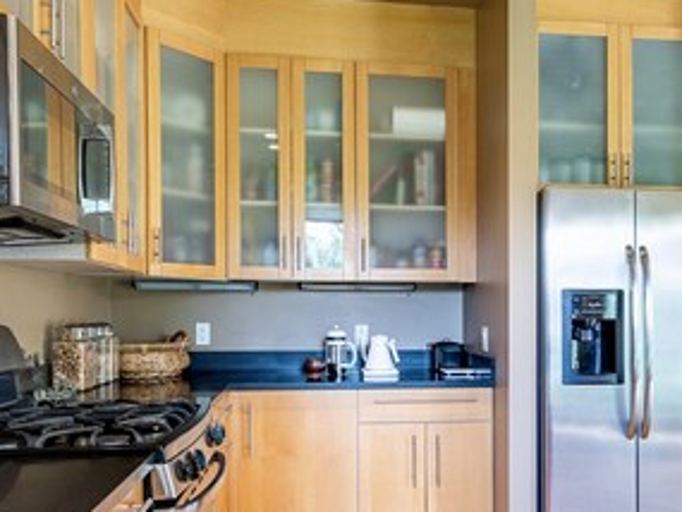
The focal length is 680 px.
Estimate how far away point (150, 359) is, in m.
2.920
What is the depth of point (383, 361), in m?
3.154
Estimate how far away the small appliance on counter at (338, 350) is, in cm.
335.4
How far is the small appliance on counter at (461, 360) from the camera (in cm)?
332.2
